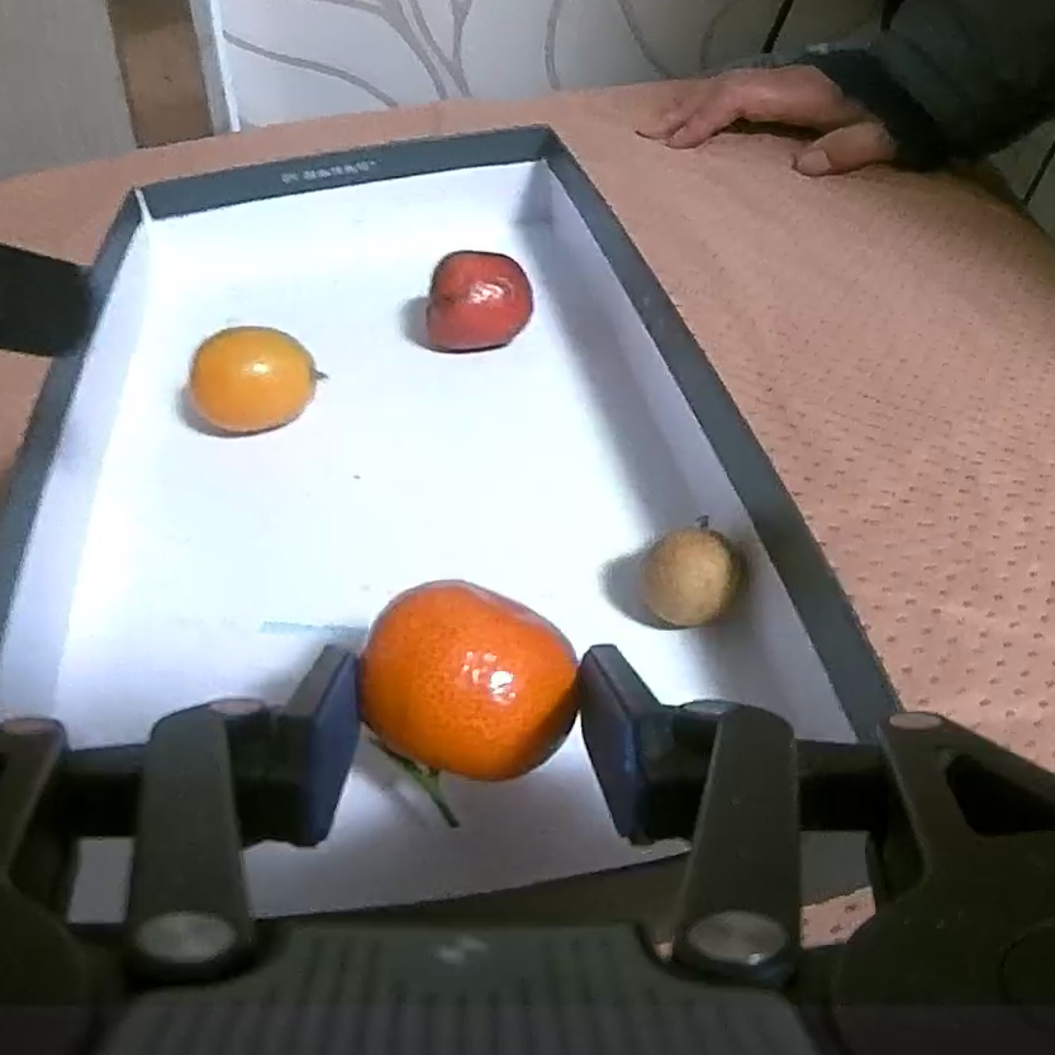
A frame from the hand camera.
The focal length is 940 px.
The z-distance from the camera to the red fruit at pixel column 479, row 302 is 29.4 cm.
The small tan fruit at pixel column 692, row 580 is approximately 2.3 cm in width.
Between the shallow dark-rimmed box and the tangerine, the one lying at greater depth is the shallow dark-rimmed box.
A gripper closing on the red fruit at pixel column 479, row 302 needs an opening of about 3.4 cm.
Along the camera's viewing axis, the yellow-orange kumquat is 26.7 cm out.
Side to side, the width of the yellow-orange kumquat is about 4.0 cm.
